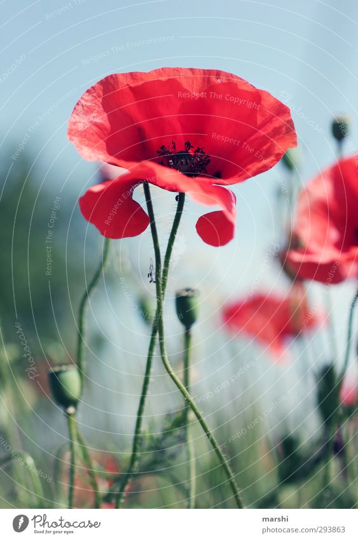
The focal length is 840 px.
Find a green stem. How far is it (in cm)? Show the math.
Position in the image: (165, 352)
Edge pixels: (144, 184), (238, 507)
Size in the image = √((238 − 144)² + (507 − 184)²) = 336 px
True size ≈ 11.0 cm
Depth = focal length × true size / size in the image = 840 × 11.0 / 336 = 27.5 cm
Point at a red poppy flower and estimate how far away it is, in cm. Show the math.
Position in the image: (177, 142)
Edge pixels: (83, 156), (293, 125)
Size in the image = √((293 − 83)² + (156 − 125)²) = 212 px
True size ≈ 7.5 cm
Depth = focal length × true size / size in the image = 840 × 7.5 / 212 = 29.7 cm
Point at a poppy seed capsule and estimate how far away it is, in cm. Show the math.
Position in the image: (65, 385)
Edge pixels: (61, 365), (70, 406)
Size in the image = √((70 − 61)² + (406 − 365)²) = 42 px
True size ≈ 1.5 cm
Depth = focal length × true size / size in the image = 840 × 1.5 / 42 = 30.0 cm
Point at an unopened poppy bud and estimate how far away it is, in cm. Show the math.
Position in the image: (327, 393)
Edge pixels: (327, 364), (328, 424)
Size in the image = √((328 − 327)² + (424 − 364)²) = 60 px
True size ≈ 2.4 cm
Depth = focal length × true size / size in the image = 840 × 2.4 / 60 = 33.6 cm
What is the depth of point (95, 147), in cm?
29.3
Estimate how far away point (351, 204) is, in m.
0.35
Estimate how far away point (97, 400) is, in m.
0.40
